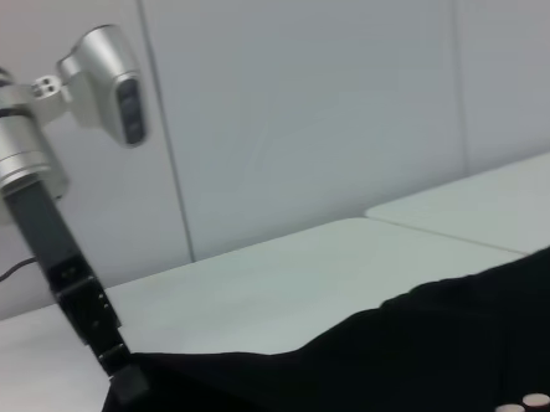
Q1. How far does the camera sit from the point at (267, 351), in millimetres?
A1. It's roughly 542 mm from the lens.

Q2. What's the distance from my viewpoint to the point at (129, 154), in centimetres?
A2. Looks like 78.8 cm.

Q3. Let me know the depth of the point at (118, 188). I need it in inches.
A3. It's 31.0 in away.

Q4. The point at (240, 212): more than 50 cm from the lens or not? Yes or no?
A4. yes

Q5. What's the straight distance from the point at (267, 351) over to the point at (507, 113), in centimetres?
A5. Somewhere around 58.9 cm.

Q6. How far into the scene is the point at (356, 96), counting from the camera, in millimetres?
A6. Its depth is about 889 mm.

